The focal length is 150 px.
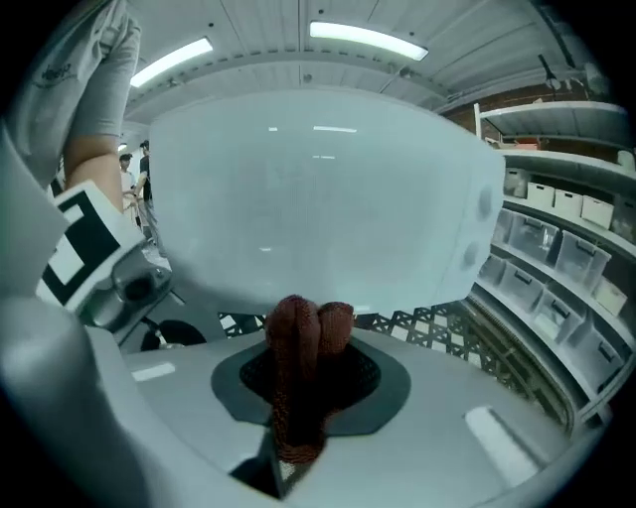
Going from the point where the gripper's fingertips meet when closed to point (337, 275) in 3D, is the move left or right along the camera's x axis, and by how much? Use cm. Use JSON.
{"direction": "right", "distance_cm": 2.9}

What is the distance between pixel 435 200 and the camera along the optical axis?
0.13 meters

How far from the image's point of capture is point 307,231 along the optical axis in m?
0.14

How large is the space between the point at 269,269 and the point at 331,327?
9.5cm

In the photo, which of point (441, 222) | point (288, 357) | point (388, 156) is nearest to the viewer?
point (288, 357)

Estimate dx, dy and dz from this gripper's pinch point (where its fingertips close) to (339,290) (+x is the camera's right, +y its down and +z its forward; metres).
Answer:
(0.032, -0.008, 0.056)

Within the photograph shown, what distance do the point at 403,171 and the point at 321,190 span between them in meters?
0.08

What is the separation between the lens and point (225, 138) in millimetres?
96

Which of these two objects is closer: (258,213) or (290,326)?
(290,326)

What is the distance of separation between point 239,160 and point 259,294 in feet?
0.45

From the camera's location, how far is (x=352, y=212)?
13.0 centimetres

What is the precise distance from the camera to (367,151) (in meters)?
0.11

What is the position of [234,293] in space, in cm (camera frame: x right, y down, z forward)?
(-9.6, 5.0, 15.7)

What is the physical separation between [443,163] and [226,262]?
0.812ft

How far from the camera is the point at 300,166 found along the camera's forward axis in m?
0.11

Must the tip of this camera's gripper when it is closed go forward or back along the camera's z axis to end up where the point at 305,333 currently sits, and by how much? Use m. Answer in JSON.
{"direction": "back", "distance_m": 0.038}

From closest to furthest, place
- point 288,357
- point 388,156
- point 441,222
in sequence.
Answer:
point 288,357 → point 388,156 → point 441,222

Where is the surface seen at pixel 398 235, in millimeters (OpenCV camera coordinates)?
(85, -15, 142)

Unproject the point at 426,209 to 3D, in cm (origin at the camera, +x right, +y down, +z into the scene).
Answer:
(11.4, -4.2, 13.2)

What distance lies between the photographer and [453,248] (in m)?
0.15

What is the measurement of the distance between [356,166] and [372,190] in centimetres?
2.5

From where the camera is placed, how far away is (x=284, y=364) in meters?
0.07

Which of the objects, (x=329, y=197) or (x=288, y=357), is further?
(x=329, y=197)

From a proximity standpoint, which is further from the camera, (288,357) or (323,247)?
(323,247)

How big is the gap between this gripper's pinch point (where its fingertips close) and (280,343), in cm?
4.0

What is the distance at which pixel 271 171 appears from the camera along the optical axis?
0.11 meters

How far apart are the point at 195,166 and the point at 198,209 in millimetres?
41
